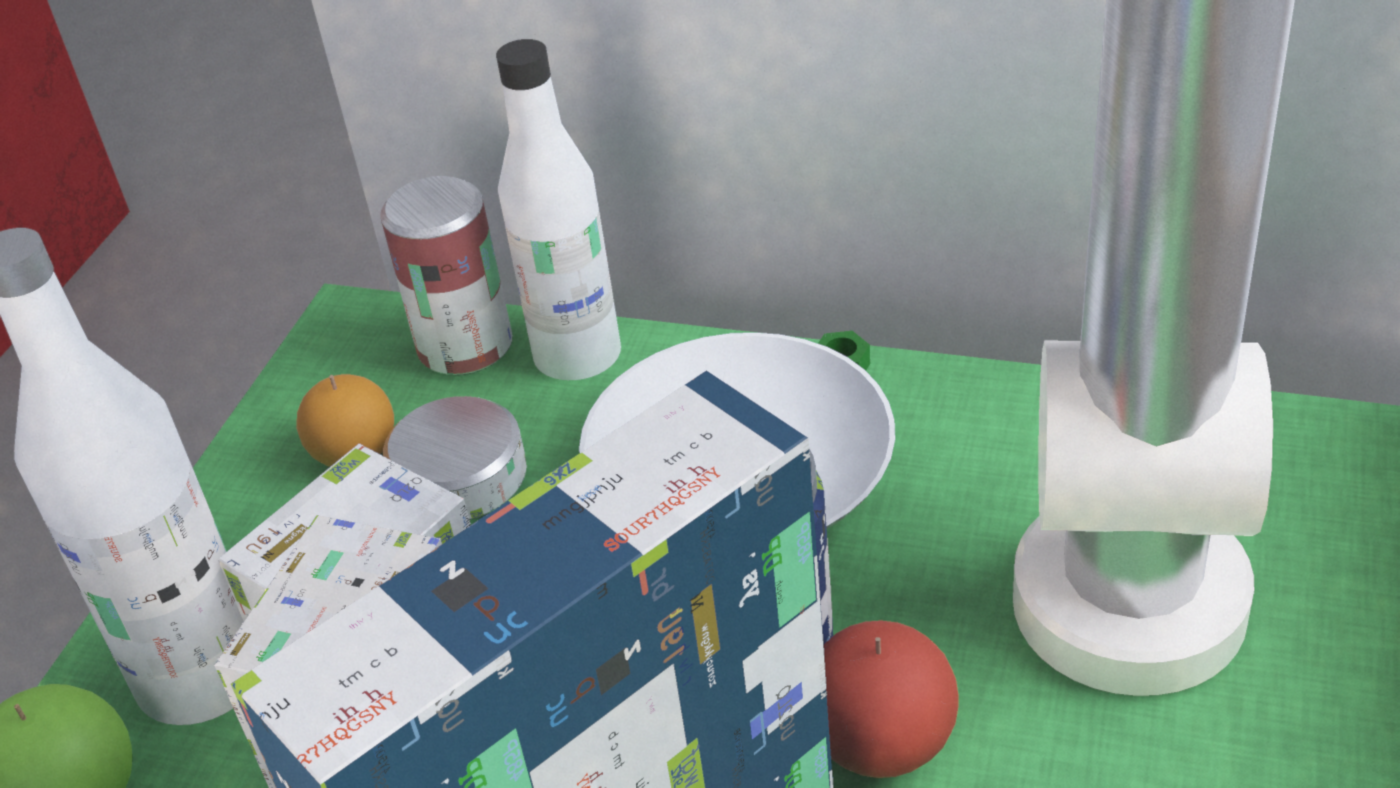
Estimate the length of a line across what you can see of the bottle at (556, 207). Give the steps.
Actual size ≈ 5.8 cm
Edges: (504, 218), (596, 200)
Size in pixels = sqrt((596 - 504)^2 + (218 - 200)^2) = 94 px
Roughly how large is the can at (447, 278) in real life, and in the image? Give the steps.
Actual size ≈ 13.2 cm
Edges: (425, 178), (468, 373)
Size in pixels = sqrt((468 - 425)^2 + (373 - 178)^2) = 200 px
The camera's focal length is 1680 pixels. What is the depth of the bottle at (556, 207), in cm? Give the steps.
Depth = focal length * actual size / size in pixels = 1680 * 5.8 / 94 = 103.7 cm
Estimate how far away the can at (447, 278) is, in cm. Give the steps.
Depth = focal length * actual size / size in pixels = 1680 * 13.2 / 200 = 110.9 cm
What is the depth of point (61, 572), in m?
2.10
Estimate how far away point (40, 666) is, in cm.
199.1
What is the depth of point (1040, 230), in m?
1.14
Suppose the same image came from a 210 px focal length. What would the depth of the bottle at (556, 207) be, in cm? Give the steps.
Depth = focal length * actual size / size in pixels = 210 * 5.8 / 94 = 13.0 cm
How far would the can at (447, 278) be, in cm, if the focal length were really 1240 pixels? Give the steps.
Depth = focal length * actual size / size in pixels = 1240 * 13.2 / 200 = 81.8 cm
